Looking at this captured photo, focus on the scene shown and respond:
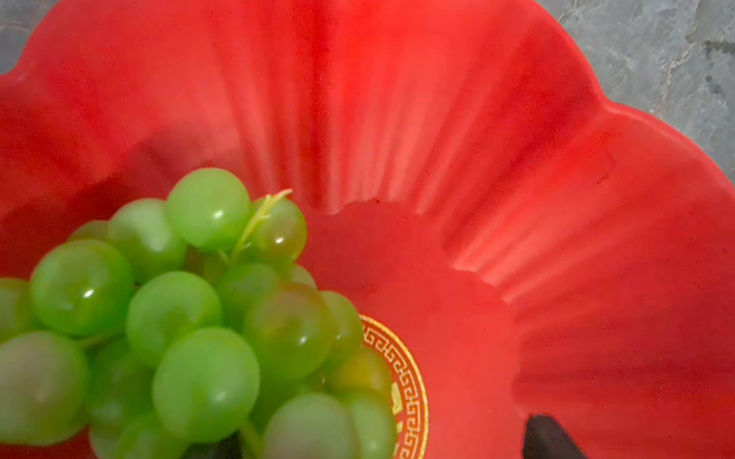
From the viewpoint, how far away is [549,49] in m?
0.14

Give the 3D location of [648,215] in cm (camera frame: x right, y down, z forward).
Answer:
(9.0, -0.5, 15.1)

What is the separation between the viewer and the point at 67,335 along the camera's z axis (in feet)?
0.32

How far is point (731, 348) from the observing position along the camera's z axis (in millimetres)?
137

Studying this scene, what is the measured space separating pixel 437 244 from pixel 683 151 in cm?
8.2

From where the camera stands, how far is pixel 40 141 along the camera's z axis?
0.12m

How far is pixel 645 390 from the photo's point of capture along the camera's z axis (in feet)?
0.49

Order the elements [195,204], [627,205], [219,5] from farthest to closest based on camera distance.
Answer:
[627,205] → [219,5] → [195,204]

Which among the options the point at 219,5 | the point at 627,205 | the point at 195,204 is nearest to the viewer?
the point at 195,204

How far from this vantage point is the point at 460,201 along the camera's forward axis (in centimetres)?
16.8

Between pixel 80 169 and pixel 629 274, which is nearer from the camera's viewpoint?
pixel 80 169

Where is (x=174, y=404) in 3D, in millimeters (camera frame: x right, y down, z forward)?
(-33, 27, 83)

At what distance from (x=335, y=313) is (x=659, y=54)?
0.20 meters

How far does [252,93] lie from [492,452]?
133 millimetres

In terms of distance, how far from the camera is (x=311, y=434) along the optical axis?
8.5 centimetres

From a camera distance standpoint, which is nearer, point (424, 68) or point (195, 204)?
point (195, 204)

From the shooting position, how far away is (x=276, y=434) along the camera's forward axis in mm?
86

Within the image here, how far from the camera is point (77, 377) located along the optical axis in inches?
3.71

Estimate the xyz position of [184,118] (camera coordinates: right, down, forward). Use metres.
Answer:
(-0.055, -0.032, 0.140)

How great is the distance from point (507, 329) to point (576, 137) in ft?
0.22

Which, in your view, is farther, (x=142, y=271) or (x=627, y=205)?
(x=627, y=205)

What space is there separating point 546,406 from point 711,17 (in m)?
0.20

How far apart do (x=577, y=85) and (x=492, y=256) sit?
0.06 m
